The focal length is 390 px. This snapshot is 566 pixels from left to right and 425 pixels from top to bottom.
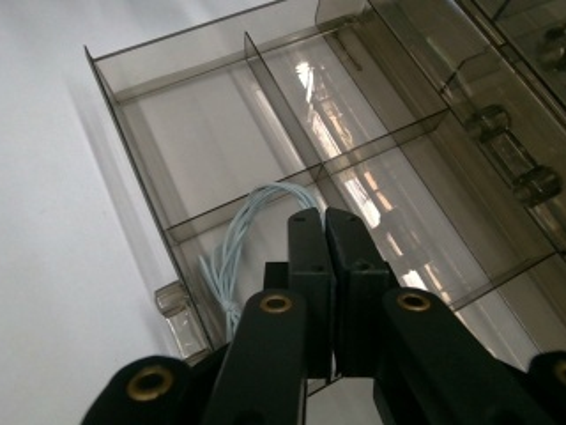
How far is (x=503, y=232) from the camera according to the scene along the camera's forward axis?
16.5 centimetres

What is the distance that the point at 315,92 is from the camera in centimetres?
18.9

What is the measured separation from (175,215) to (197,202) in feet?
0.03

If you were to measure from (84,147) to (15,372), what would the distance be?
0.09 metres

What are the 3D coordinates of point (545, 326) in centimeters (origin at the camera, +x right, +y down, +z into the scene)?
(10.5, 4.6, 15.1)

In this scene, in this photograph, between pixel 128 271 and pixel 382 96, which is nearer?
pixel 128 271

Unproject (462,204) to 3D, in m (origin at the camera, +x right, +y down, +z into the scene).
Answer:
(0.082, -0.004, 0.173)

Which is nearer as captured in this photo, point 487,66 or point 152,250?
point 487,66

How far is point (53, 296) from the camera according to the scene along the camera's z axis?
144 mm

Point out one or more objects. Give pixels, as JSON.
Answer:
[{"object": "pale blue cable", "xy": [232, 248]}]

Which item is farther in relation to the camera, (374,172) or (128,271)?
(374,172)

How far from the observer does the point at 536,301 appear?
0.497ft

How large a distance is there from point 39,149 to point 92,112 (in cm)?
2.7

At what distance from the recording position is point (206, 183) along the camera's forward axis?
166 mm

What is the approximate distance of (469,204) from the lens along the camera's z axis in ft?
0.57

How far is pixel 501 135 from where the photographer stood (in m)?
0.12

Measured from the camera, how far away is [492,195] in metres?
0.17
